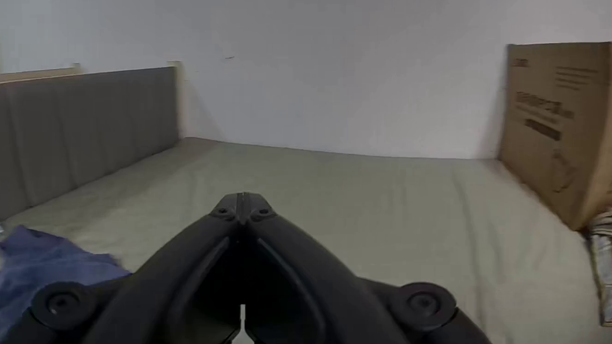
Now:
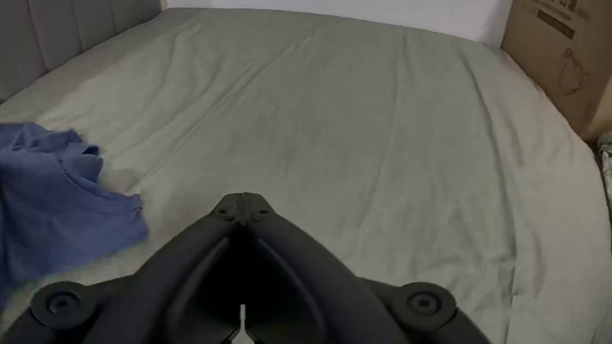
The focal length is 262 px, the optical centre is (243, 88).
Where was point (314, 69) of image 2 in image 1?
[318, 213]
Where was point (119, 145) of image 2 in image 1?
hidden
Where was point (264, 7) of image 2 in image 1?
[274, 143]
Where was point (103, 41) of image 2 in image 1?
[125, 165]
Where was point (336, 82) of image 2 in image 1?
[337, 225]
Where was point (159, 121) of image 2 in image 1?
hidden
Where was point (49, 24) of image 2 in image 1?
[80, 146]
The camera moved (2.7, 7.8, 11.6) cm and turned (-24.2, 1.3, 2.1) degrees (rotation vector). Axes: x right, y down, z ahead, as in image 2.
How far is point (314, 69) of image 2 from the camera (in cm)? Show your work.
In image 1: (318, 213)
Lens distortion: too large to triangulate
Estimated depth ~ 56.3 cm
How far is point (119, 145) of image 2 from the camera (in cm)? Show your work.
In image 1: hidden, so can't triangulate
Estimated depth ~ 37.7 cm
